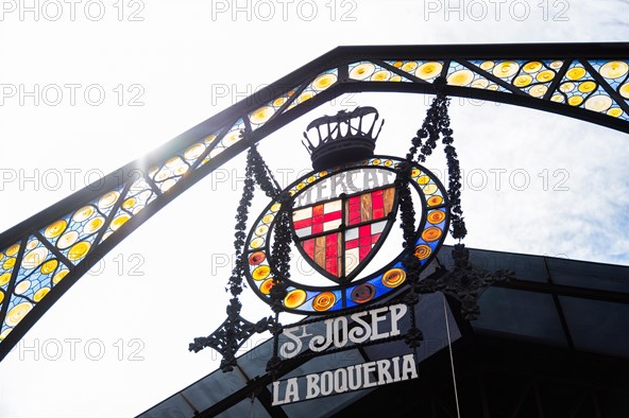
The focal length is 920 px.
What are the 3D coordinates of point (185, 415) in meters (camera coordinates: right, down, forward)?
(-1.72, 2.76, 12.24)

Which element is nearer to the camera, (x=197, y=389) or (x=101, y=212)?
(x=101, y=212)

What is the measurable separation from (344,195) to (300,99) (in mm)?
1882

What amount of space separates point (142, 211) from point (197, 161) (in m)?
0.87

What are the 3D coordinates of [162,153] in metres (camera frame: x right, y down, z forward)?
(-1.78, -0.65, 10.73)

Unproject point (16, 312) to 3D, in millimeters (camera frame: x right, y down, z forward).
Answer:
(-3128, 1087, 9629)

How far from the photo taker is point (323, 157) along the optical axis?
9906 millimetres

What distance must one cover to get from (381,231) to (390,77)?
2.27m

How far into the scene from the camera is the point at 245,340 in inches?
324

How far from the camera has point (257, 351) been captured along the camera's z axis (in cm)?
1220

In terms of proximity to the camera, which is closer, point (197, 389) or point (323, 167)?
point (323, 167)

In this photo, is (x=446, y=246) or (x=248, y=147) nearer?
(x=248, y=147)

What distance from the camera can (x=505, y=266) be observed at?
12.3 meters

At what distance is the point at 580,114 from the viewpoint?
349 inches

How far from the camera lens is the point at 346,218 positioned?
9.23 metres

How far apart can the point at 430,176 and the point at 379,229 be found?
76 centimetres

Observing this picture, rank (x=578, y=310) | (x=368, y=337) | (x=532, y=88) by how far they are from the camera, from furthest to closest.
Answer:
(x=578, y=310) → (x=532, y=88) → (x=368, y=337)

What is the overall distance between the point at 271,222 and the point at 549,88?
10.3ft

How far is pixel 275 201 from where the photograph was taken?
9.64 meters

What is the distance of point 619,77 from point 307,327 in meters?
3.93

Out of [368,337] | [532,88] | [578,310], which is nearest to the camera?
[368,337]

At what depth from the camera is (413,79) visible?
1016 centimetres

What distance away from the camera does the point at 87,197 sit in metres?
10.5
